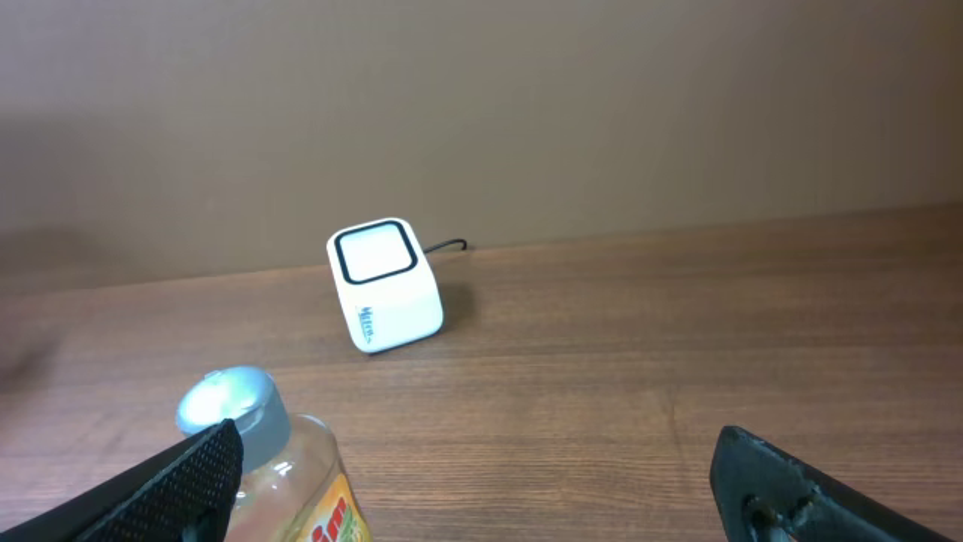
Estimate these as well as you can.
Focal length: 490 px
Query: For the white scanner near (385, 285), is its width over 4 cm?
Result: yes
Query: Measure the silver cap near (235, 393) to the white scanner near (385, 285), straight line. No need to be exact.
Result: approximately 29 cm
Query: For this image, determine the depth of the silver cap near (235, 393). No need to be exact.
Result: approximately 16 cm
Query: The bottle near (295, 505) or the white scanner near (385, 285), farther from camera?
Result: the white scanner
